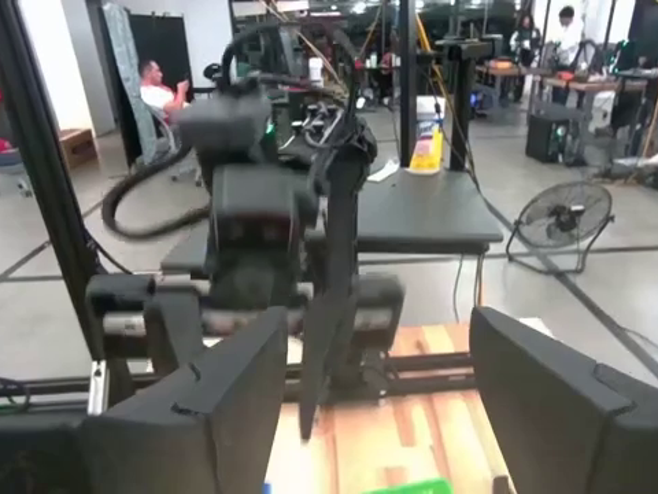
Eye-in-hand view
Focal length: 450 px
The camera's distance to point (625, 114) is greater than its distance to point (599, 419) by 414.0 centimetres.
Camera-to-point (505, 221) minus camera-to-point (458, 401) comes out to 273.3 centimetres.
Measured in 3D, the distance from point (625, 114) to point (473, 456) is 475.2 centimetres.
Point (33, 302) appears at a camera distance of 264.7 centimetres.
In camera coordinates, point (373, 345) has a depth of 30.1 centimetres.
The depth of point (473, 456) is 61.2 centimetres.
